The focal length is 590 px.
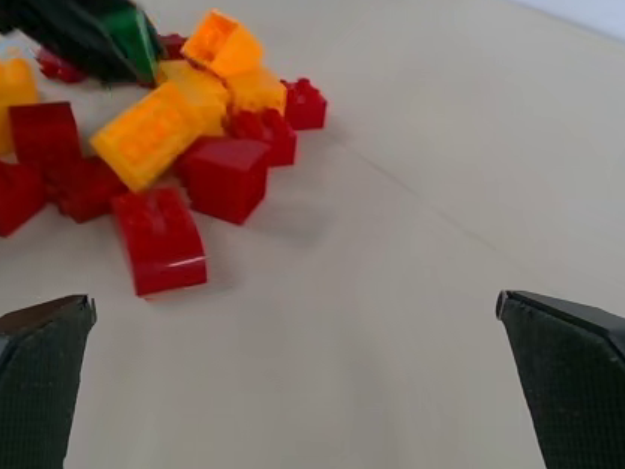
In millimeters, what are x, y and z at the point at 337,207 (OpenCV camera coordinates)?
(13, -14, 320)

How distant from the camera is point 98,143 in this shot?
26.7 centimetres

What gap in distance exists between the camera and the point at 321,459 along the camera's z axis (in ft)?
0.61

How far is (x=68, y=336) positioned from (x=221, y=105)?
0.784 feet

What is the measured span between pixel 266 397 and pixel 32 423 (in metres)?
0.14

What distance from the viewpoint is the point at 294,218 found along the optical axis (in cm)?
30.6

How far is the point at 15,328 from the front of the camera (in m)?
0.07

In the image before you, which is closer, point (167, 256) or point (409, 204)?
point (167, 256)

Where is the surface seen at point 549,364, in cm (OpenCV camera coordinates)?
(3.5, 1.9, 8.8)

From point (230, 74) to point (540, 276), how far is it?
19.9 centimetres

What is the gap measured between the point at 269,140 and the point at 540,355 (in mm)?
256

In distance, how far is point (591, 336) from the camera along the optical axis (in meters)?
0.08

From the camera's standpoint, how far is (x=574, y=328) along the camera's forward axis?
82mm

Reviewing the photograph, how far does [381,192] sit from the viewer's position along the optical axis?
0.34 metres

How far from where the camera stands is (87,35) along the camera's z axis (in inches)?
11.57

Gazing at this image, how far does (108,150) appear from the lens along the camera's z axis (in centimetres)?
26.6

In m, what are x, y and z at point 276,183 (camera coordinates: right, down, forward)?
(-0.020, -0.028, 0.333)

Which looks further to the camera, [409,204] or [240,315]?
[409,204]

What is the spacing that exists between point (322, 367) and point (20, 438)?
0.16 metres

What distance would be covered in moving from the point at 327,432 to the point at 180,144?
0.16 metres
